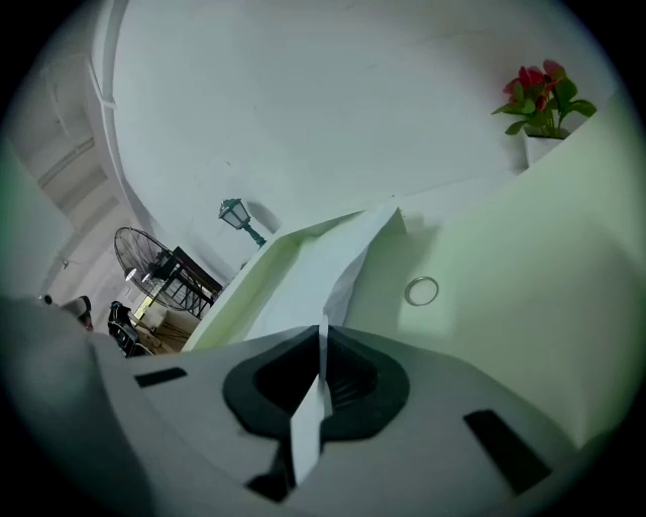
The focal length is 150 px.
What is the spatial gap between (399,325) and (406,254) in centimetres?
7.5

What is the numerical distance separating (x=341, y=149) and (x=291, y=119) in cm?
10.4

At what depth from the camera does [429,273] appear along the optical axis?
12.0 centimetres

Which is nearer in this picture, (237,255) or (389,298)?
(389,298)

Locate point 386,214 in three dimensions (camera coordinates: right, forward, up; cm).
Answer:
(6.2, 14.3, 4.0)

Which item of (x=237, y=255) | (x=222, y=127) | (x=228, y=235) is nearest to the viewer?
(x=222, y=127)

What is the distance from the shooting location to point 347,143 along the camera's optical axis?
21.1 cm

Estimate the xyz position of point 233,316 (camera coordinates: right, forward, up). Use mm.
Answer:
(-146, 216, -101)

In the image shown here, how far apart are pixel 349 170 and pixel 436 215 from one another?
0.520ft

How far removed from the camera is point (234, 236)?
0.57 m

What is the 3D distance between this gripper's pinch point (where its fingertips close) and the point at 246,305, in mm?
180

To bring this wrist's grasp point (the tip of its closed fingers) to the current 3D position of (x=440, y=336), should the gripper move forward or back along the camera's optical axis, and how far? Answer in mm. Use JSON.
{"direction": "back", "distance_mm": 24}

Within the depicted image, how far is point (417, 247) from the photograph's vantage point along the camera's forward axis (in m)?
0.15

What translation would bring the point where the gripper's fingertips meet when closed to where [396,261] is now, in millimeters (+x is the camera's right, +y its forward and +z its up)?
(83, 45, 46)

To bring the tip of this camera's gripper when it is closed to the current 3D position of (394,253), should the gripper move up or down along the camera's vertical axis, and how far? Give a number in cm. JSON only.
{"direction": "up", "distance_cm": 5.4}

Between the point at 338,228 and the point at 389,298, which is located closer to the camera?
the point at 389,298

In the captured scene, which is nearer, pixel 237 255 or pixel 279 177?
pixel 279 177

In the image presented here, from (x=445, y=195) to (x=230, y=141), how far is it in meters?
0.44

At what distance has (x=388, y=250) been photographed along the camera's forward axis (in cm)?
16.7

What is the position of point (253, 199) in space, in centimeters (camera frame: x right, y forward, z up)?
(-18.9, 38.0, 15.0)

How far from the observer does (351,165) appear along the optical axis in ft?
0.77

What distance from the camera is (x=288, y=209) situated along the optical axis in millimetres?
360

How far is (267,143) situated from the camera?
0.25 meters

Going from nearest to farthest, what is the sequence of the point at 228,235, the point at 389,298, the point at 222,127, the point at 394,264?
the point at 389,298 → the point at 394,264 → the point at 222,127 → the point at 228,235

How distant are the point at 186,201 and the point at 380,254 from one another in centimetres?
83.0

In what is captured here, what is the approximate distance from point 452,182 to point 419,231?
128mm

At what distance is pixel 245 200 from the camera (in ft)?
1.29
